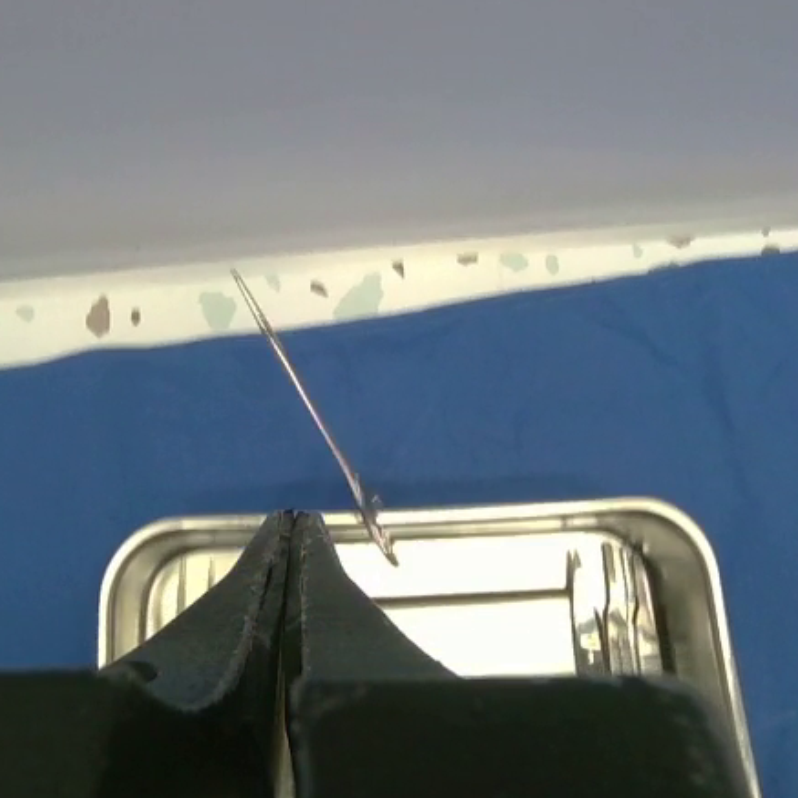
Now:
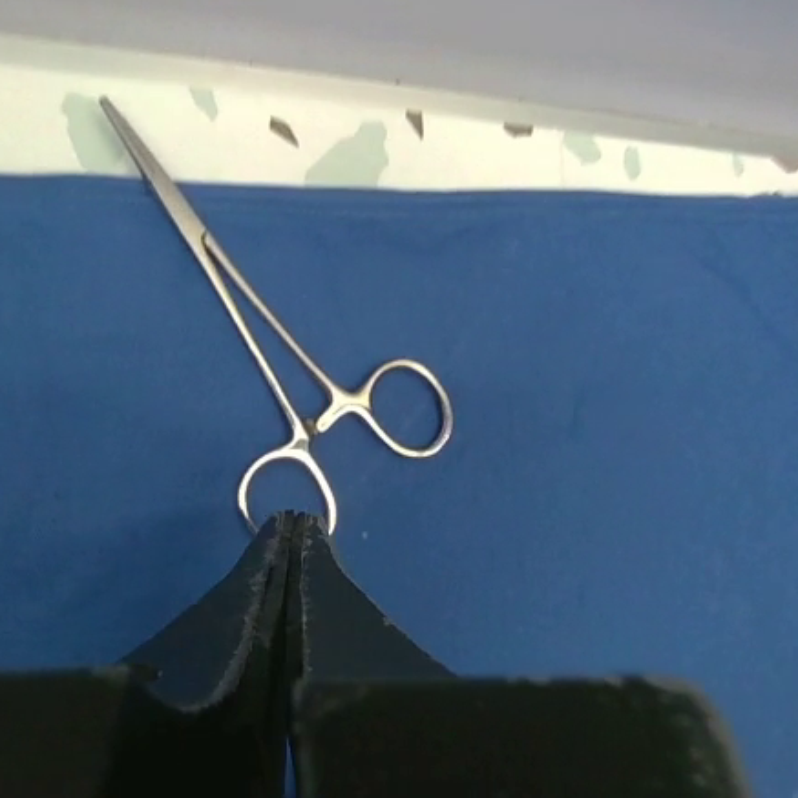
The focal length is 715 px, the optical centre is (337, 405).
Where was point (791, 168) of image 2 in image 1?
[682, 244]
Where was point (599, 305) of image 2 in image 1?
[530, 360]
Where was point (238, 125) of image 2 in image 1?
[292, 291]
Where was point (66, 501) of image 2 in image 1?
[215, 502]
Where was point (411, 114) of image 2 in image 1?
[396, 263]
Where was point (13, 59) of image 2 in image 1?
[174, 279]
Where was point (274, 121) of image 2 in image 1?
[313, 284]
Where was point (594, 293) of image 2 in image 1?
[525, 352]
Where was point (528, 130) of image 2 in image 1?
[474, 258]
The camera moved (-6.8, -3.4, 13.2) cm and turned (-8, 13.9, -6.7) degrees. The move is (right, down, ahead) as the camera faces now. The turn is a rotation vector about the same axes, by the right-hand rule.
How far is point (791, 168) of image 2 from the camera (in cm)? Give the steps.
In image 1: (682, 244)
Lens distortion: small
With the camera's turn undone = (682, 244) rotated by (8, -13.9, 6.7) degrees = (516, 184)
Shift in x = 516 - 791 = -275 px
Pixels from centre = 516 - 337 = 179 px
Depth = (focal length · move right - pixels from centre · move ahead) / shift = (715 · (-6.8) - 179 · 13.2) / (-275) = (-4862 - 2362.8) / (-275) = -7224.8 / (-275) = 26.3 cm
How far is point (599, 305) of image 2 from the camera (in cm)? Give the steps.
In image 1: (530, 360)
Lens distortion: small
With the camera's turn undone = (530, 360) rotated by (8, -13.9, 6.7) degrees = (363, 274)
Shift in x = 363 - 599 = -236 px
Pixels from centre = 363 - 337 = 26 px
Depth = (focal length · move right - pixels from centre · move ahead) / shift = (715 · (-6.8) - 26 · 13.2) / (-236) = (-4862 - 343.2) / (-236) = -5205.2 / (-236) = 22.1 cm
